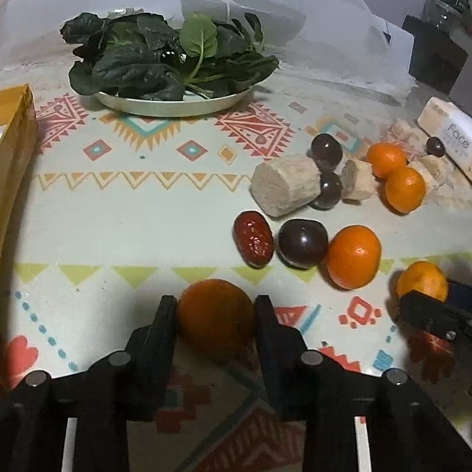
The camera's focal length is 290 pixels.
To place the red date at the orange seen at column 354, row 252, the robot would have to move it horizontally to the right in the image.
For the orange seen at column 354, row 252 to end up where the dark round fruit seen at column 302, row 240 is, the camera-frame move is 24 mm left, 6 mm up and 13 mm forward.
